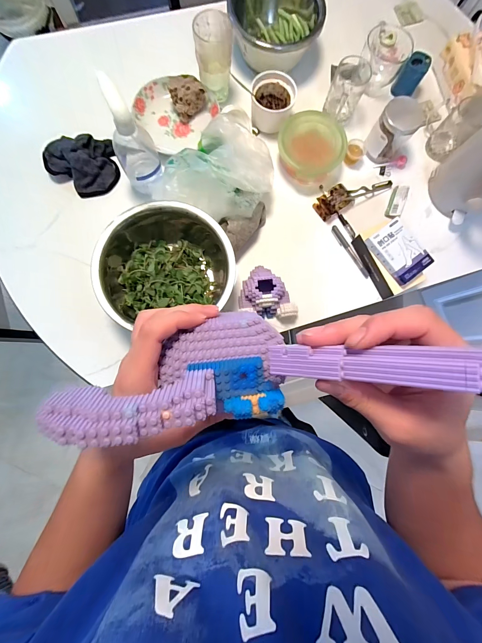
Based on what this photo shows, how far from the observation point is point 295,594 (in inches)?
7.52

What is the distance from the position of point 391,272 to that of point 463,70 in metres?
0.52

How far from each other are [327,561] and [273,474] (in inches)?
4.35

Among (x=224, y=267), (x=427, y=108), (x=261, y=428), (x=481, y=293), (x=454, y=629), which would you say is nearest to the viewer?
(x=454, y=629)

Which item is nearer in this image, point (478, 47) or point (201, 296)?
point (201, 296)

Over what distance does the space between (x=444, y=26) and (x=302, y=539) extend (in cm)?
114.1

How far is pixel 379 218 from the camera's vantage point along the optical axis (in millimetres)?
641

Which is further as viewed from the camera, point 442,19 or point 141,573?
point 442,19

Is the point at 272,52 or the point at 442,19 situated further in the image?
the point at 442,19

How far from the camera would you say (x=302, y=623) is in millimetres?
175

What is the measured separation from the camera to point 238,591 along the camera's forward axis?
0.20 meters

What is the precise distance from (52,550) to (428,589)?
12.52 inches

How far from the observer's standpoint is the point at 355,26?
28.44 inches

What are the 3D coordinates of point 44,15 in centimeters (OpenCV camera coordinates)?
(-87.2, -135.9, 122.8)

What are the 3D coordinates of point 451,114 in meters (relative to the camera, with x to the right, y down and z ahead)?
(0.463, -0.454, 0.607)

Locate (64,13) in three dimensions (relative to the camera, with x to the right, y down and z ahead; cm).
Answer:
(-88.4, -154.3, 138.5)

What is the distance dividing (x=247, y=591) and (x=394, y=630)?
9.1 centimetres

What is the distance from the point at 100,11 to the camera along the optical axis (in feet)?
4.96

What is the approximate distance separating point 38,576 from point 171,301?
39.9 cm

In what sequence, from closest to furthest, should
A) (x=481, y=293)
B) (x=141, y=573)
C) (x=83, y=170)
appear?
(x=141, y=573) → (x=83, y=170) → (x=481, y=293)

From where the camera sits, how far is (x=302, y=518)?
0.830ft

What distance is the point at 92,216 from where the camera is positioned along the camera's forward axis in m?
0.61

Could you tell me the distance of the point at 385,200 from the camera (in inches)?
25.64
